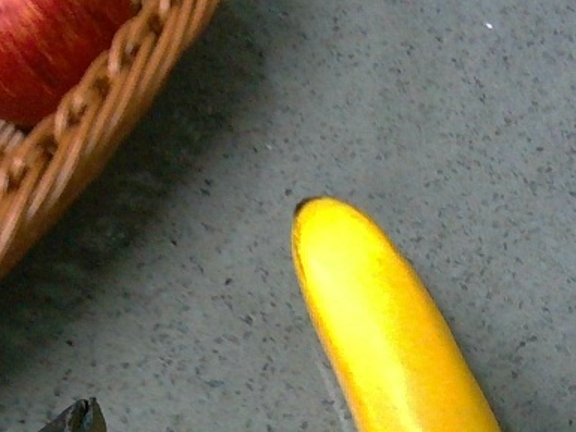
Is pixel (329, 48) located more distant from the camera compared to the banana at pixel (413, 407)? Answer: yes
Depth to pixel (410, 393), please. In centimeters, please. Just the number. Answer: 15.3
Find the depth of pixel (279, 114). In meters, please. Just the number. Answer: 0.250
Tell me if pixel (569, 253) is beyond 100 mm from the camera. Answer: yes
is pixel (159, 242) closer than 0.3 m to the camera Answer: yes
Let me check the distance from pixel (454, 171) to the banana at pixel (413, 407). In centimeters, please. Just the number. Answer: 11.0
